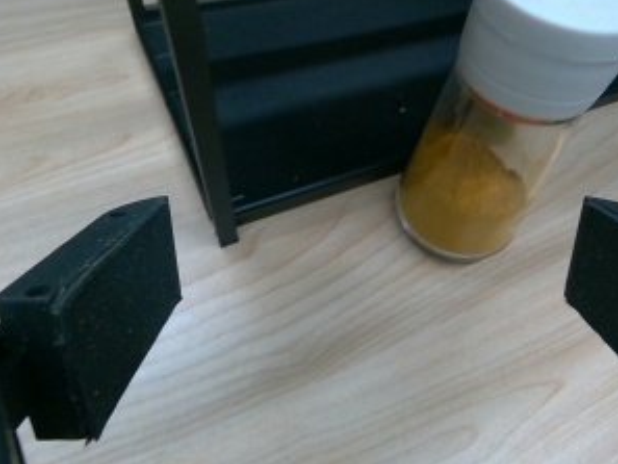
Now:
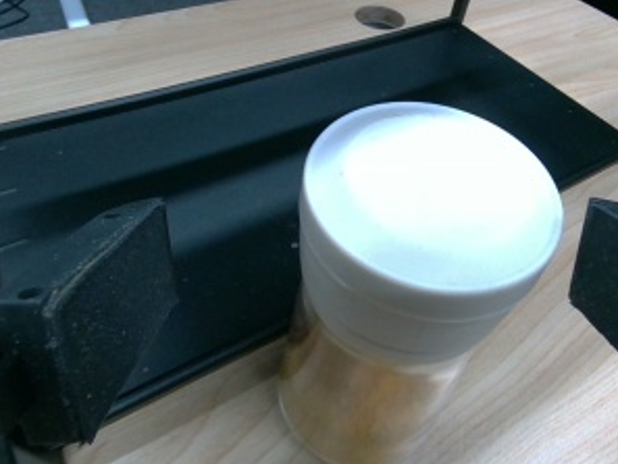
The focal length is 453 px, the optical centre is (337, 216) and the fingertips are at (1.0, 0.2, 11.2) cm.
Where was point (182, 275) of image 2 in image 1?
[315, 121]
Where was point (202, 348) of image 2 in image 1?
[335, 169]
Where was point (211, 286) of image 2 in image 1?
[339, 131]
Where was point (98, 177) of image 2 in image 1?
[240, 50]
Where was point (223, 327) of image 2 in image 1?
[352, 158]
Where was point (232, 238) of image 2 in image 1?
[352, 100]
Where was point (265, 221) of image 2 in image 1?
[376, 92]
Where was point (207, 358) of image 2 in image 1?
[340, 175]
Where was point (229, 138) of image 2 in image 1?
[343, 29]
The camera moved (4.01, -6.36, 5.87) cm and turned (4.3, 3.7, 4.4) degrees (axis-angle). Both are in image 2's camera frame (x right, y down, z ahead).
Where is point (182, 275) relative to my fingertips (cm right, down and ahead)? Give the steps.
Same point in image 1: (315, 121)
Lens distortion: small
Without the rotation = (315, 121) rotated by (-4.3, -3.7, -4.4) degrees = (280, 159)
Shift in y = 159 − 275 = -116 px
Pixels from centre = 159 − 216 = -57 px
Depth = (focal length × move down − pixels from centre × move ahead) ÷ shift = (453 × (-6.36) − (-57) × 5.87) ÷ (-116) = (-2881.08 − (-334.59)) ÷ (-116) = -2546.49 ÷ (-116) = 22.0 cm
Right of the camera = (x − centre x) × depth ÷ focal length = (182 − 337) × 22.0 ÷ 453 = -7.5 cm
Down from the camera = (y − centre y) × depth ÷ focal length = (275 − 216) × 22.0 ÷ 453 = 2.9 cm
From the fingertips = (right, down, depth) − fingertips = (-7.5, 2.9, 22.0) − (1.0, 0.2, 11.2) = (-8.5, 2.7, 10.8) cm
Between the fingers? no
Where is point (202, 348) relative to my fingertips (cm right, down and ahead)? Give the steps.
Same point in image 1: (335, 169)
Lens distortion: small
Without the rotation = (335, 169) rotated by (-4.3, -3.7, -4.4) degrees = (304, 204)
Shift in y = 204 − 348 = -144 px
Pixels from centre = 204 − 216 = -12 px
Depth = (focal length × move down − pixels from centre × move ahead) ÷ shift = (453 × (-6.36) − (-12) × 5.87) ÷ (-144) = (-2881.08 − (-70.44)) ÷ (-144) = -2810.64 ÷ (-144) = 19.5 cm
Right of the camera = (x − centre x) × depth ÷ focal length = (202 − 337) × 19.5 ÷ 453 = -5.8 cm
Down from the camera = (y − centre y) × depth ÷ focal length = (348 − 216) × 19.5 ÷ 453 = 5.7 cm
From the fingertips = (right, down, depth) − fingertips = (-5.8, 5.7, 19.5) − (1.0, 0.2, 11.2) = (-6.8, 5.5, 8.3) cm
Between the fingers? no
